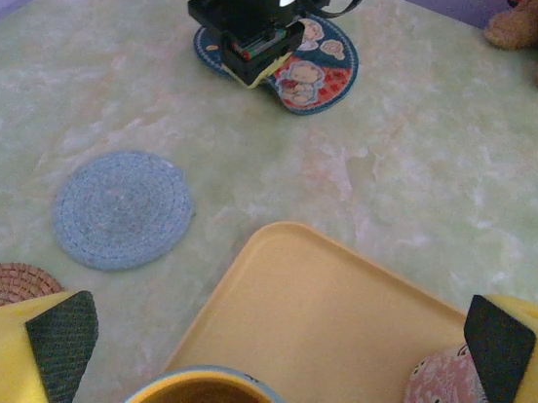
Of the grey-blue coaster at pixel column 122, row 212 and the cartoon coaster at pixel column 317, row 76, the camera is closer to the grey-blue coaster.
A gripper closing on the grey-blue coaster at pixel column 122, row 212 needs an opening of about 10 cm.
